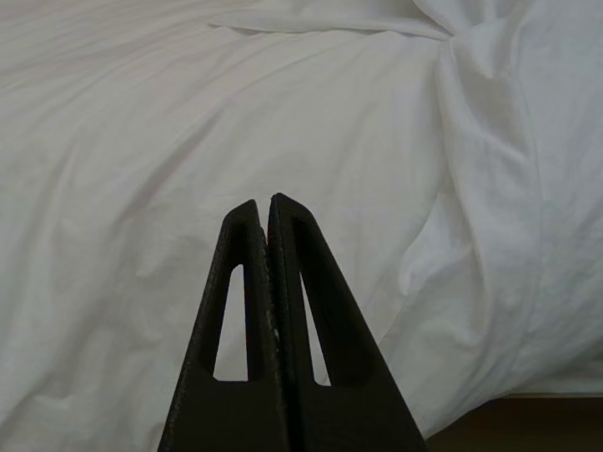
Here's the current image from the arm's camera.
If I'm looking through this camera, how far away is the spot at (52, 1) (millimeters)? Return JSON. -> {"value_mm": 851}
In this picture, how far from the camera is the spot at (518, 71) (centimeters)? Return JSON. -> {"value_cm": 42.2}
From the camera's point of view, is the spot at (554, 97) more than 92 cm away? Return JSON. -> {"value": false}
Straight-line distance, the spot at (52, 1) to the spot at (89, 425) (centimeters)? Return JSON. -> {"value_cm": 72.6}
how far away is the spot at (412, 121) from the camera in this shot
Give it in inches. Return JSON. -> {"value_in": 18.2}
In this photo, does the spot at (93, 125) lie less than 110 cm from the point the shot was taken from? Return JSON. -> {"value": true}
